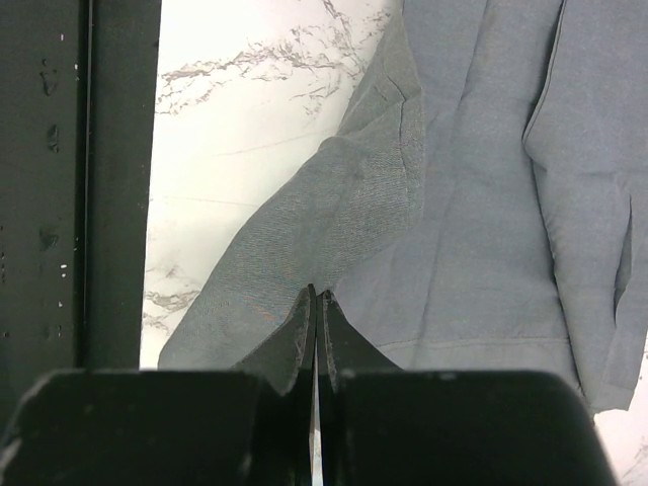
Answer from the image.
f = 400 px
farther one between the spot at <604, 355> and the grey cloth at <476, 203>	The spot at <604, 355>
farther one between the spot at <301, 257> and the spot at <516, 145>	The spot at <516, 145>
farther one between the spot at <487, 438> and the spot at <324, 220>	The spot at <324, 220>
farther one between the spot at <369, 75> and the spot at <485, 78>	The spot at <485, 78>
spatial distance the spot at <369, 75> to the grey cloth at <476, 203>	5.4 inches
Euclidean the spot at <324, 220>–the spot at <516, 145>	7.8 inches
